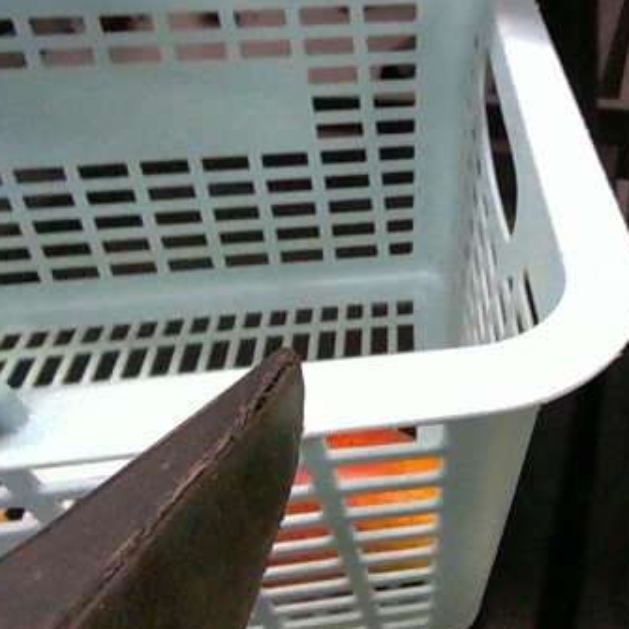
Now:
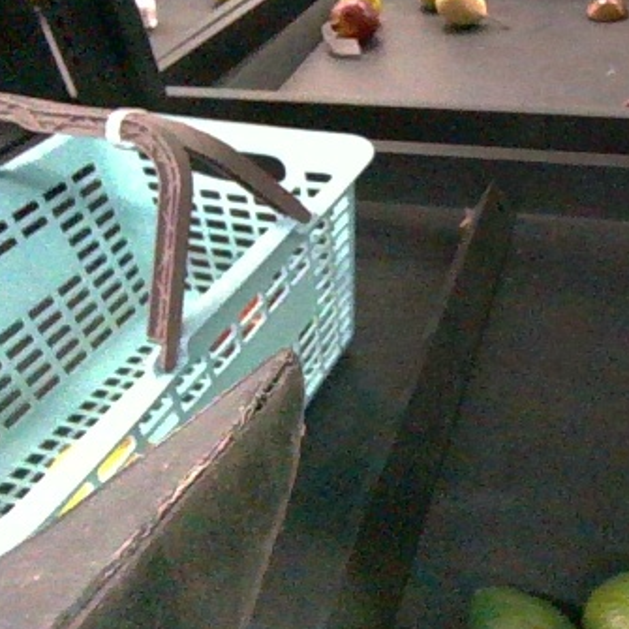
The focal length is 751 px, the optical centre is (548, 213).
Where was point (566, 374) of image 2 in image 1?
hidden
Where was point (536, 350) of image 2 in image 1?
hidden
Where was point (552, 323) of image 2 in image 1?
hidden
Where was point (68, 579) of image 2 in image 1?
on the gripper
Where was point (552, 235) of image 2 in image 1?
hidden
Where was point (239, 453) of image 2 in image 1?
on the gripper
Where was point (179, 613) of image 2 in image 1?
on the gripper
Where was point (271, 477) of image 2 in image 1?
on the gripper
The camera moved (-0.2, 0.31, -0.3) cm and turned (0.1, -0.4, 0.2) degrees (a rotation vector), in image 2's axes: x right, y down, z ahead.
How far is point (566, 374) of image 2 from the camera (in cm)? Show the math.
In image 1: hidden, so can't triangulate
Depth by eye: about 66.0 cm
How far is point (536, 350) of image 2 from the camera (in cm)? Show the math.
In image 1: hidden, so can't triangulate
Depth by eye: about 68.7 cm
